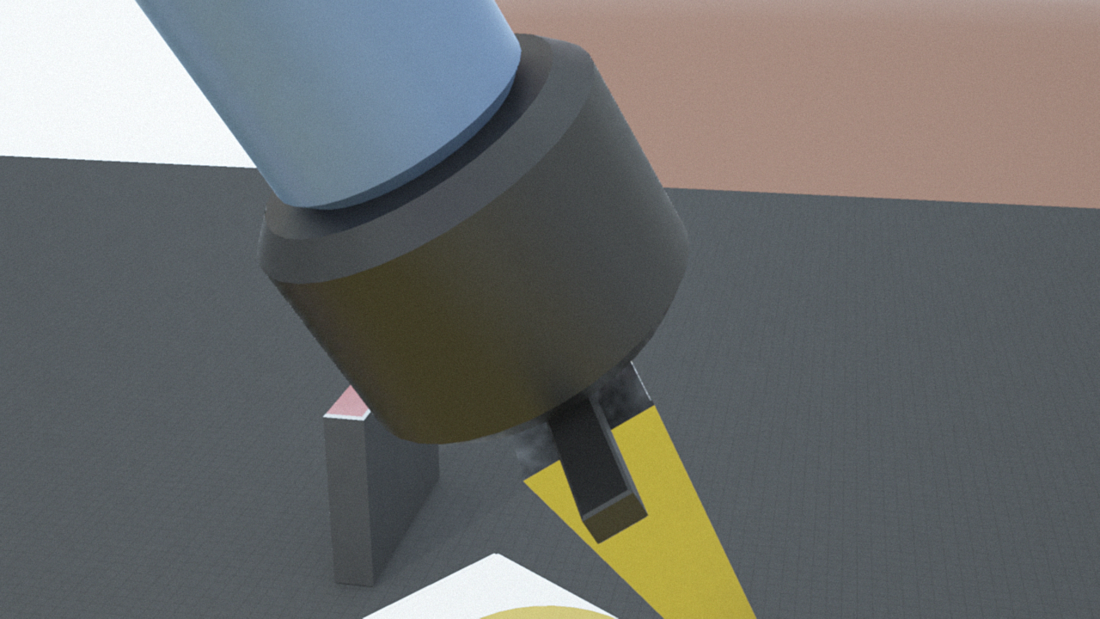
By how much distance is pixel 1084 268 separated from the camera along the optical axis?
390.4 centimetres

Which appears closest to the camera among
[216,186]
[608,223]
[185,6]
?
[185,6]

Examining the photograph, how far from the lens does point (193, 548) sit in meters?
2.480

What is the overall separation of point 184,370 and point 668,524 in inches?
123.63

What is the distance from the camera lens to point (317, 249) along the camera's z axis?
0.680ft

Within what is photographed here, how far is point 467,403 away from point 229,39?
0.066m

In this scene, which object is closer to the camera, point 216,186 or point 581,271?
point 581,271

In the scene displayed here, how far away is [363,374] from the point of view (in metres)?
0.220

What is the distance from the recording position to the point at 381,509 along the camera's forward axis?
236.2 cm

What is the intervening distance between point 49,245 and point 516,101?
424.0cm

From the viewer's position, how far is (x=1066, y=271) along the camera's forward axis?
388.3cm

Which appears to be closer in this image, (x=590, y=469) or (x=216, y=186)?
(x=590, y=469)

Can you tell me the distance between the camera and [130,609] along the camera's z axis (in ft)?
7.521

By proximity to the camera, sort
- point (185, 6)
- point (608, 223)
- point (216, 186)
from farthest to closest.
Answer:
point (216, 186)
point (608, 223)
point (185, 6)

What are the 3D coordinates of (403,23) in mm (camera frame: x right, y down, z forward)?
(-21, -41, 195)

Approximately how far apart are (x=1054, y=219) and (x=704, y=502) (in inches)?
88.91

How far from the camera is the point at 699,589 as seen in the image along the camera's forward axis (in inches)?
10.10

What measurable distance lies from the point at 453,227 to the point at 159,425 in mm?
2899

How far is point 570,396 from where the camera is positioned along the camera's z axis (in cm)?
21.5

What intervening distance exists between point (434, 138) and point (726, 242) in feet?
13.115

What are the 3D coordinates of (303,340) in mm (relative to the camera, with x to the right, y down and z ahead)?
(-614, 78, 3422)

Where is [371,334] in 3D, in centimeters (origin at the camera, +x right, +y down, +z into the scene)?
(-2.7, 0.4, 21.1)

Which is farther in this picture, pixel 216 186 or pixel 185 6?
pixel 216 186
